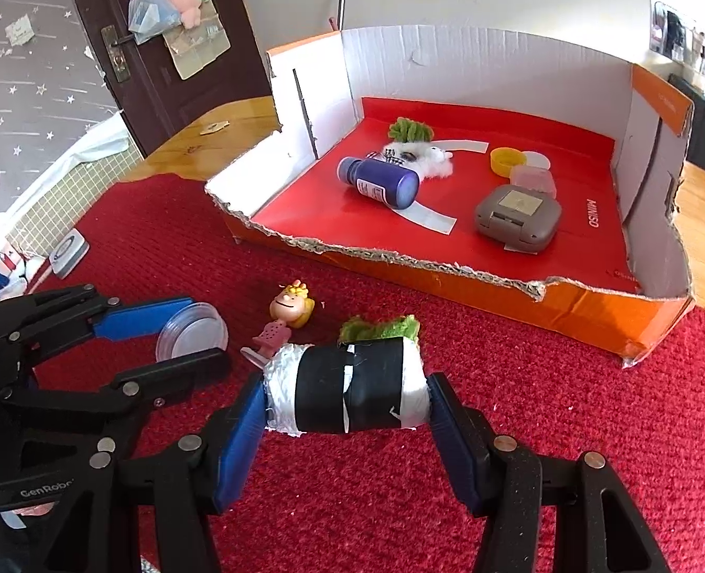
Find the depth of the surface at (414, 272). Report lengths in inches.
6.2
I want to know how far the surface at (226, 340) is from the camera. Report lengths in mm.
149
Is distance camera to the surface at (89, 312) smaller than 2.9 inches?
No
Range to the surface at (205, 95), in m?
1.178
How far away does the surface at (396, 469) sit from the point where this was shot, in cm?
11.6
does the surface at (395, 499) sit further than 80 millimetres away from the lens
Yes
